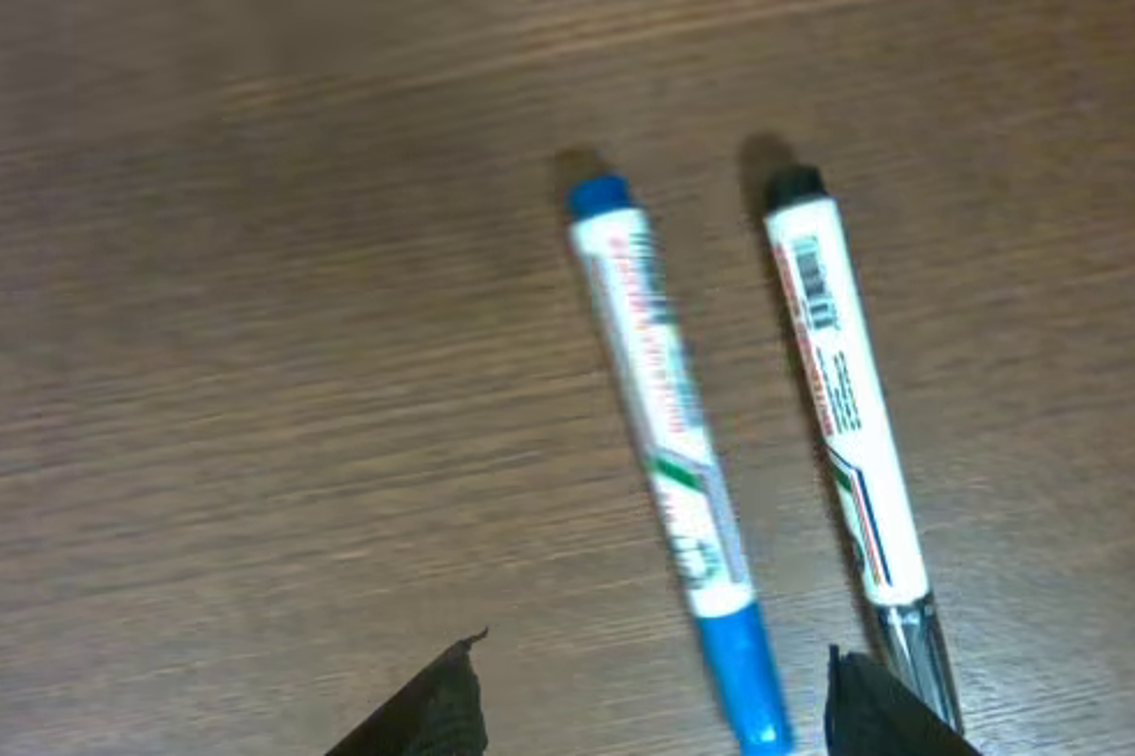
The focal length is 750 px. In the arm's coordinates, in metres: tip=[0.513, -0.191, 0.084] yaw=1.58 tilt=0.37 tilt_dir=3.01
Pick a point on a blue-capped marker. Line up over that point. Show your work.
Blue-capped marker: pixel (611, 227)
Where the gripper would land: (640, 531)
Error right in the picture ~ -0.006 m
Error up in the picture ~ 0.071 m
Picture right, in the arm's axes = (cos(yaw), sin(yaw)) = (cos(1.58), sin(1.58)) = (-0.009, 1.000)
Picture up, in the arm's axes = (-sin(yaw), cos(yaw)) = (-1.000, -0.009)
Move = error right * picture right + error up * picture up = -0.006 * (-0.009, 1.000) + 0.071 * (-1.000, -0.009) = (-0.071, -0.007) m
Goal = tip + move = (0.513, -0.191) + (-0.071, -0.007) = (0.442, -0.198) m
Length of the move = sqrt((-0.071)**2 + (-0.007)**2) = 0.071 m
Lined up before moving (within 0.02 m)? 0.071 >= 0.02, so no
